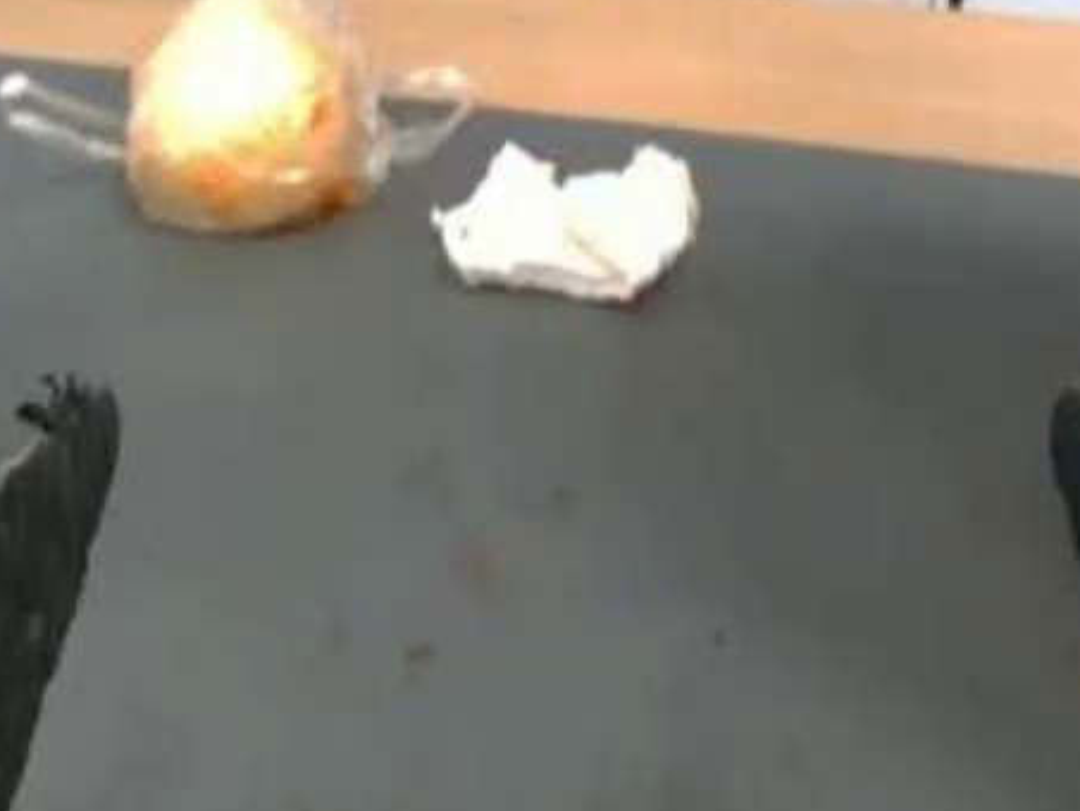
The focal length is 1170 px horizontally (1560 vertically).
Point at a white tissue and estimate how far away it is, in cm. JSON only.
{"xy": [597, 239], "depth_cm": 37.3}
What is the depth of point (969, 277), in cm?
40.2
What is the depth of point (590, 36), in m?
0.628
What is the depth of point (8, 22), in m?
0.608
